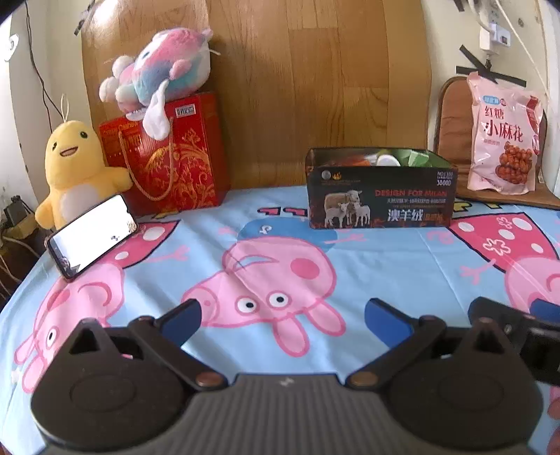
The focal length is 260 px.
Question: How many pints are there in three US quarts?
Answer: There are six pints in three US quarts.

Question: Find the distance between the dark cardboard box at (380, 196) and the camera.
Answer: 11.4 inches.

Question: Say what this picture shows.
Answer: A bed with a cartoon-pig sheet holds a dark box, plush toys, a red bag and a phone-like device, with black gripper parts in the foreground.

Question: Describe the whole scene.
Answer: A blue and pink cartoon-patterned sheet covers a bed in front of a wooden headboard. A dark open box sits near the back, with a red bag topped by a pastel plush toy and a yellow plush to the left, and a pink patterned packet to the right. Black gripper parts reach in from the bottom and right edges.

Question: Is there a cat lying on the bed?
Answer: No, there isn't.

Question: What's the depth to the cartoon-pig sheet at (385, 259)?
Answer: 10.3 inches.

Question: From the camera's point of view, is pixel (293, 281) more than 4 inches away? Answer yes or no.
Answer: Yes.

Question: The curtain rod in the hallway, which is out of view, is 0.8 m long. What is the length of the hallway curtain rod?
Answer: 0.8 m

